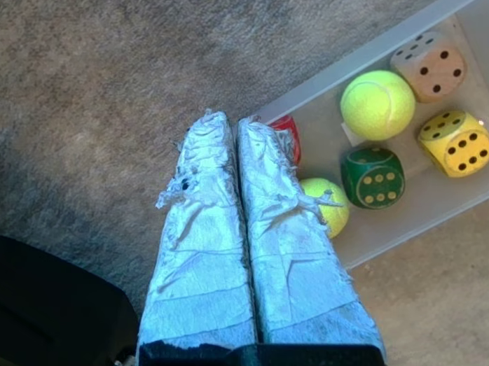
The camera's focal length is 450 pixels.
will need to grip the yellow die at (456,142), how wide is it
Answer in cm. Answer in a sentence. The estimated width of the yellow die at (456,142) is 5.2 cm.
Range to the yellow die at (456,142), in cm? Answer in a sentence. The range from the camera to the yellow die at (456,142) is 41.7 cm.
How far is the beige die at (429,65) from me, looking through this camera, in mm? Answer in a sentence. The range from the camera to the beige die at (429,65) is 392 mm.
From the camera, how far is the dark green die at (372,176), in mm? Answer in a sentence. The camera sees the dark green die at (372,176) at a depth of 429 mm.
